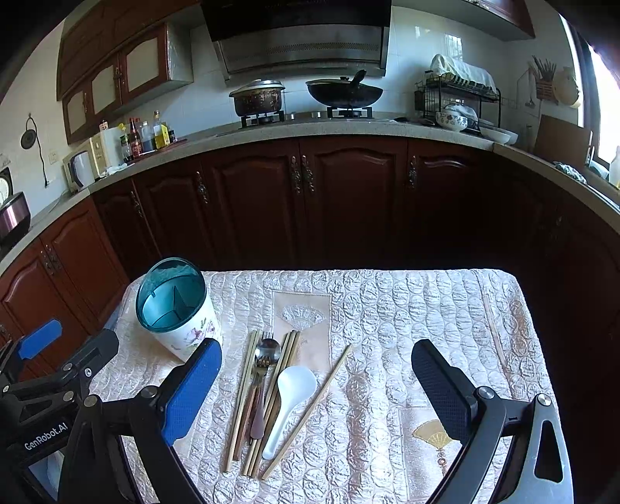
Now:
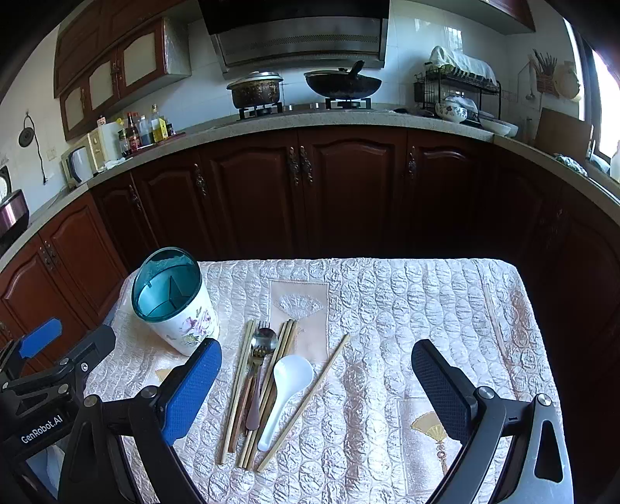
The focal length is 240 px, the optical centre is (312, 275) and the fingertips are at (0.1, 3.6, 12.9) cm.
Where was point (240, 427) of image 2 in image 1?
[244, 436]
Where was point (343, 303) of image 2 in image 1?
[346, 314]
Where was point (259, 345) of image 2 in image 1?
[263, 356]
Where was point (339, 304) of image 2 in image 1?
[342, 316]
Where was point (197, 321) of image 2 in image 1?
[201, 331]
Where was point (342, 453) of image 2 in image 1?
[345, 460]
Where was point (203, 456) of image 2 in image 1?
[208, 464]
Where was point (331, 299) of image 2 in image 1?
[334, 310]
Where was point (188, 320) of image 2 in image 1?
[193, 331]
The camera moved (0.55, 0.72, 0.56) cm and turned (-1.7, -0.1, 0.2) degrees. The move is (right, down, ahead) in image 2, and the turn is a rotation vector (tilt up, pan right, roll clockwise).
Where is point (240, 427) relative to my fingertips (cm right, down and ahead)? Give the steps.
Same point in image 1: (244, 436)
Lens distortion: too large to triangulate
Estimated depth ≈ 25.6 cm
Right of the camera ≈ -9.4 cm
Down from the camera ≈ 19.7 cm
From the fingertips = (right, down, depth) - fingertips = (-9.4, 19.7, 25.6) - (0.1, 3.6, 12.9) = (-9.5, 16.1, 12.7) cm
Is that point where the fingertips would close? no
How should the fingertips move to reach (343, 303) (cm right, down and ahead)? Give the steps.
Same point in image 1: (346, 314)
Lens distortion: small
Without the rotation = (346, 314) rotated by (1.7, 0.1, -0.2) degrees = (346, 307)
Disparity in y = 307 - 303 = 4 px, too small to triangulate
Estimated depth ≈ 38.4 cm
Right of the camera ≈ 5.1 cm
Down from the camera ≈ 4.6 cm
From the fingertips = (right, down, depth) - fingertips = (5.1, 4.6, 38.4) - (0.1, 3.6, 12.9) = (5.0, 1.0, 25.5) cm
Is that point where the fingertips would close? no
